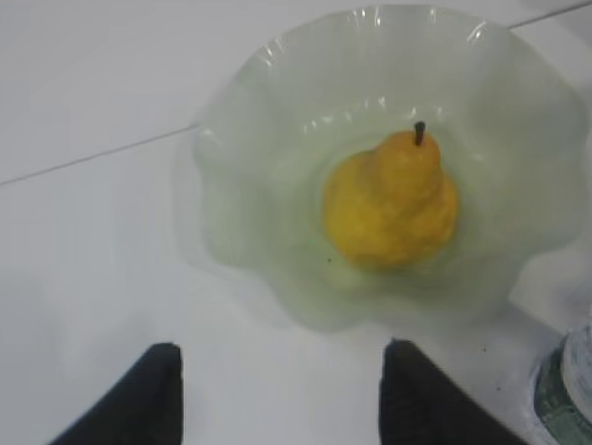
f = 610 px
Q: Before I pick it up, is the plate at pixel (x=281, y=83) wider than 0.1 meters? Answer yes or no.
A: yes
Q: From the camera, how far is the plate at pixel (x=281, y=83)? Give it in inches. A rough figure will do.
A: Approximately 16 inches.
